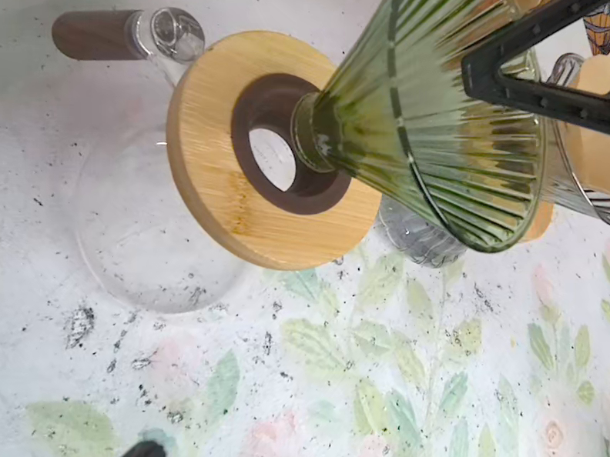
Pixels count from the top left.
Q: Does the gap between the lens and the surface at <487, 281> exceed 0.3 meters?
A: Yep
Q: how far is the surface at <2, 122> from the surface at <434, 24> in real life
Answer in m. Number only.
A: 0.224
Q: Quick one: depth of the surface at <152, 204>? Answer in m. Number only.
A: 0.324
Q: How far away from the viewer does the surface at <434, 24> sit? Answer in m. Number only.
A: 0.174
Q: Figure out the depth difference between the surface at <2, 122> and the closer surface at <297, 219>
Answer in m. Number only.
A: 0.071
